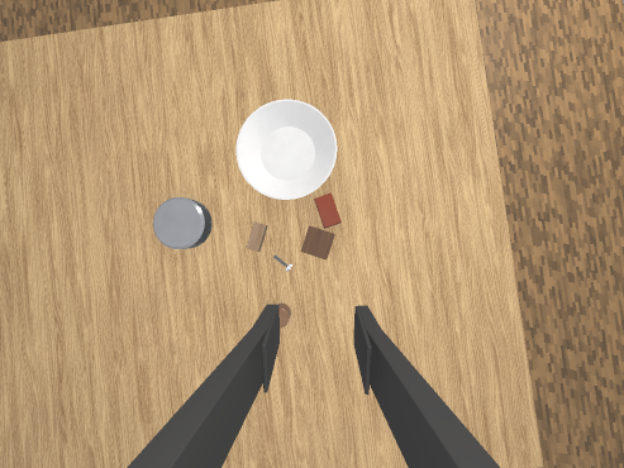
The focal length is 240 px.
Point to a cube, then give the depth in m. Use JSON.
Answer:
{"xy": [318, 243], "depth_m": 0.365}

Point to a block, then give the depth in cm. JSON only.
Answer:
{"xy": [327, 210], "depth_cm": 38.0}

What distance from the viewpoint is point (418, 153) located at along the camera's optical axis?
40.3cm

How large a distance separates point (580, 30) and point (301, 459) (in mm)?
1998

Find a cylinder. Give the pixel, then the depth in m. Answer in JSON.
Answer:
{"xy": [284, 314], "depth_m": 0.379}

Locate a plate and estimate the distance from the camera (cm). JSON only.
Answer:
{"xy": [286, 149], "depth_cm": 40.8}

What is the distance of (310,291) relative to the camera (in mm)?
407

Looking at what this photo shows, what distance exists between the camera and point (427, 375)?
39.8 cm

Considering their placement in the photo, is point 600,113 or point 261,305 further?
point 600,113

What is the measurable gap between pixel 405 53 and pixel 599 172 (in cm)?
136.9

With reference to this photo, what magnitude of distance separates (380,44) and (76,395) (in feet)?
2.647

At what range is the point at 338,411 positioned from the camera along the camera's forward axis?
0.403 metres

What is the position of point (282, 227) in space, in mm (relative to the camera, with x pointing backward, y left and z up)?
(-410, 51, 12)

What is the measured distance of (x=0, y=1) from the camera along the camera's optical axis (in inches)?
48.25

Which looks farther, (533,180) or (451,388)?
(533,180)

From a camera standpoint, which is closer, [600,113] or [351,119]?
[351,119]

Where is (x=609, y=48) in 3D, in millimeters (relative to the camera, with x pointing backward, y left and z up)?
(-1103, -1409, 880)

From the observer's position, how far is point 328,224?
1.247ft

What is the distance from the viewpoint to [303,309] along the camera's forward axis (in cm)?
40.7

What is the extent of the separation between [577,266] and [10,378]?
1.888m

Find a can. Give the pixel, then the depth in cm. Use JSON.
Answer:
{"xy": [182, 223], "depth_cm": 38.1}

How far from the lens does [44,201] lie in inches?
16.83
